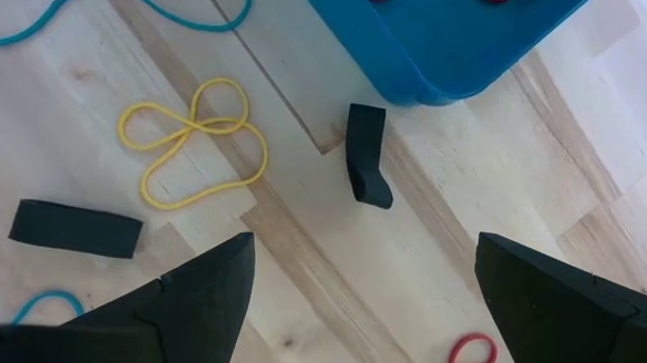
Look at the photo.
Query: If the photo were mistakenly rotated 180 degrees and then flipped top-to-bottom, which side of centre would the curved stretch at 12,40 be on, right or left?
Result: right
Query: In top-left-origin pixel coordinates, is the y of the black strip at 51,225 minus the y of the curved stretch at 12,40 positive or negative?
Result: positive
Query: Using top-left origin pixel coordinates, which of the curved stretch at 12,40 or the black strip at 51,225 has the maximum vertical coordinate?
Result: the black strip
